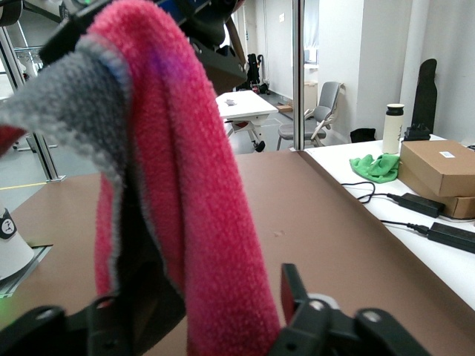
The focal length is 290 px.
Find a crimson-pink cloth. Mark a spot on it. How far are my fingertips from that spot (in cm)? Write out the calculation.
Where the fingertips would meet: at (220, 283), depth ≈ 16.4 cm
Crimson-pink cloth: at (191, 193), depth ≈ 11.1 cm
Forward = object depth - fingertip depth = 11.1 - 16.4 = -5.3 cm
Right of the fingertips ≈ -0.7 cm
Down from the fingertips ≈ -5.4 cm
Distance = sqrt(forward^2 + right^2 + down^2) = sqrt((-5.3)^2 + (-0.7)^2 + (-5.4)^2) = 7.6 cm
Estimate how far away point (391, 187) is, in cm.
96.7
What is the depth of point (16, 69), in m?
1.087
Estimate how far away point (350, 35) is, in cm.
250.3
